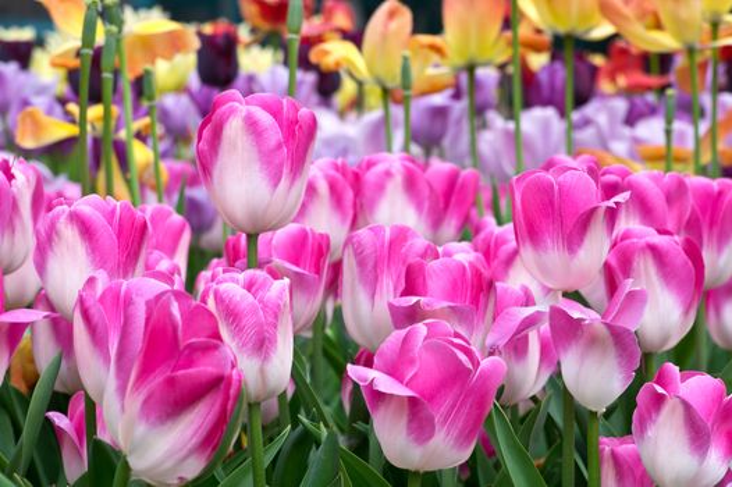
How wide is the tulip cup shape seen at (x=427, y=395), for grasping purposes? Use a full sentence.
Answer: The tulip cup shape seen at (x=427, y=395) is roughly 0.069m across.
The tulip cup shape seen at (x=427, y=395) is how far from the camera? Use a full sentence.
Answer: From the viewpoint of this photo, the tulip cup shape seen at (x=427, y=395) is 0.896m away.
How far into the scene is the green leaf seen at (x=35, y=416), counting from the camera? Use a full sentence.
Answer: As far as I can tell, the green leaf seen at (x=35, y=416) is 0.977m from the camera.
